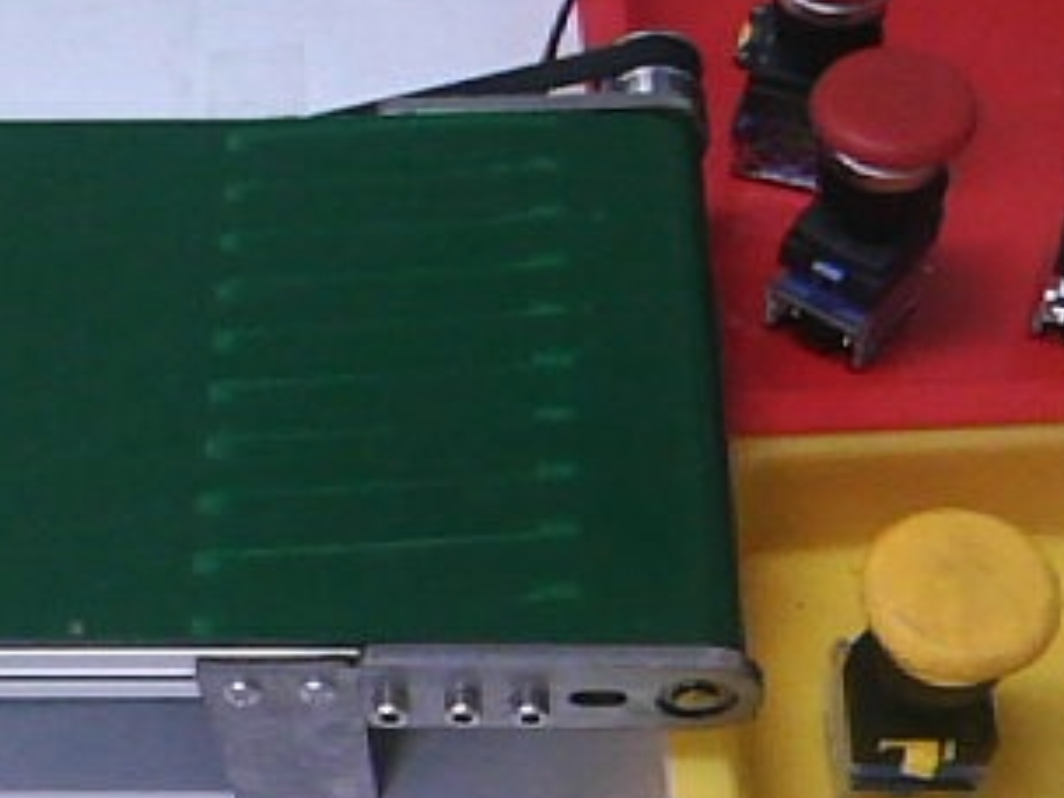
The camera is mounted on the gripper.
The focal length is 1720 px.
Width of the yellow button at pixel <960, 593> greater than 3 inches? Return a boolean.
false

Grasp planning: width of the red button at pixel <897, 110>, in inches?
1.4

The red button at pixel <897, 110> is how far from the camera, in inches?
15.9

